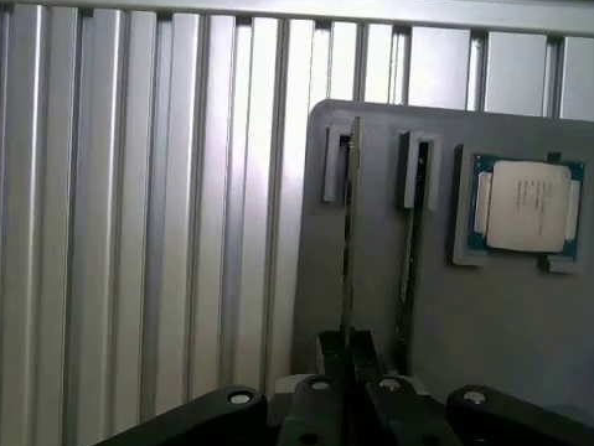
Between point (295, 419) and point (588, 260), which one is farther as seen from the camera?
point (588, 260)

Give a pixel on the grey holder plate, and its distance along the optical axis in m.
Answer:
[505,319], 0.245 m

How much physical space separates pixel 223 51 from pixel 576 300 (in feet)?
0.716

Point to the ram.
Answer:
(349, 232)

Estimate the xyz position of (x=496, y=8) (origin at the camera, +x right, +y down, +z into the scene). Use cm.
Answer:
(10.2, -10.9, 24.0)

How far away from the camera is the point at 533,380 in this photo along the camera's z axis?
24.8 centimetres

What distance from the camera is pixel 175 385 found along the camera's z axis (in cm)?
25.5

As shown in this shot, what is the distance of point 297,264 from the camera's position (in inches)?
9.79

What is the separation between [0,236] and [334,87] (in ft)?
0.617

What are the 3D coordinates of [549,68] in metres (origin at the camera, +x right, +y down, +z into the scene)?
(0.130, -0.080, 0.245)

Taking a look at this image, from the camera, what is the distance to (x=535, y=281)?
0.800ft

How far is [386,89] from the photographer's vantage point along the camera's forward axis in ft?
0.799

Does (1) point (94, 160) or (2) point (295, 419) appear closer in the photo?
(2) point (295, 419)

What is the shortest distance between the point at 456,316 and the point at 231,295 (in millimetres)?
115

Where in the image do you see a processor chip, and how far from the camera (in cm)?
(527, 209), 22.7 cm

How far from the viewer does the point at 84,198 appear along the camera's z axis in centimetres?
25.2

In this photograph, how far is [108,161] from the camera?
248mm

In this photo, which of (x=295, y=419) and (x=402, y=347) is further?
(x=402, y=347)

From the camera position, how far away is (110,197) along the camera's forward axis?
0.819 ft

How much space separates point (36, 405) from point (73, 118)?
150mm
